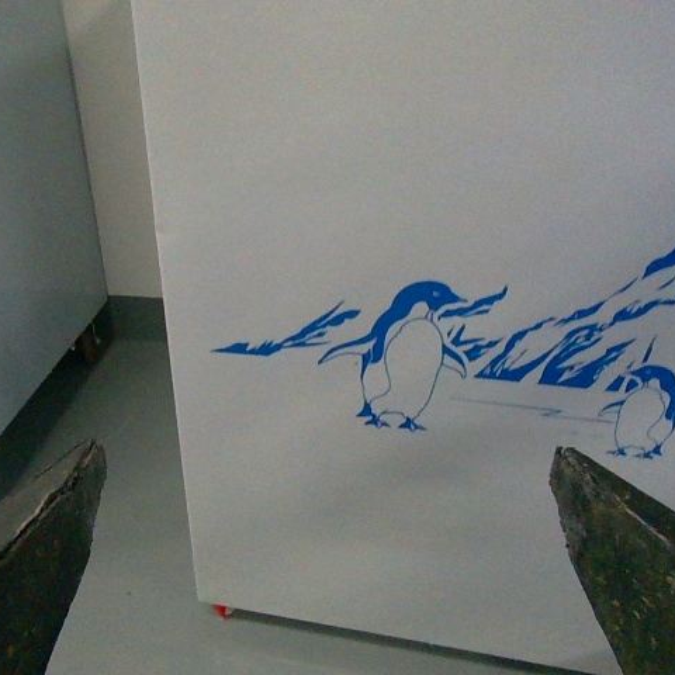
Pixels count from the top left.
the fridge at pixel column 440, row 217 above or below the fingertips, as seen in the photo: Above.
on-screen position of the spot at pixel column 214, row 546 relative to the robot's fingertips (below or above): Below.
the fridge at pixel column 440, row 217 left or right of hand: Right.
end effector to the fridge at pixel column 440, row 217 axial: 25.8 centimetres.
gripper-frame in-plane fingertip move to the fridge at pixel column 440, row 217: 9.2 centimetres right, 3.4 centimetres down.
